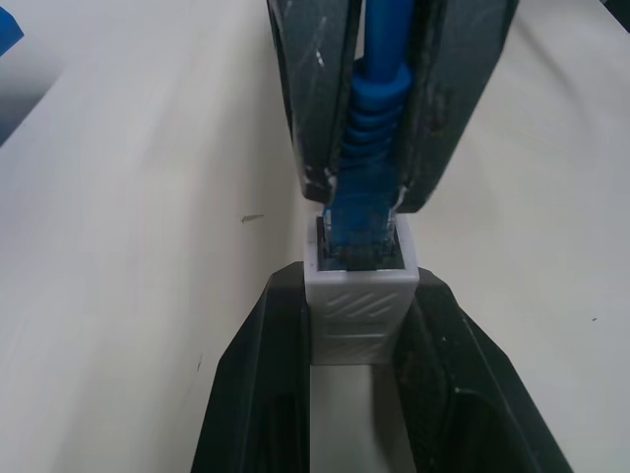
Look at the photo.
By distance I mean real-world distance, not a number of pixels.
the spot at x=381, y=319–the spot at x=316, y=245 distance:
0.8 inches
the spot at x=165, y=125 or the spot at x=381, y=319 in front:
the spot at x=381, y=319
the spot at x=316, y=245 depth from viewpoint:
2.9 inches
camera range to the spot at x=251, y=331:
2.6 inches
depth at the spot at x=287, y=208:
4.9 inches
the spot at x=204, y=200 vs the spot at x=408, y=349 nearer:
the spot at x=408, y=349
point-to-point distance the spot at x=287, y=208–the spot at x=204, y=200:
1.1 inches
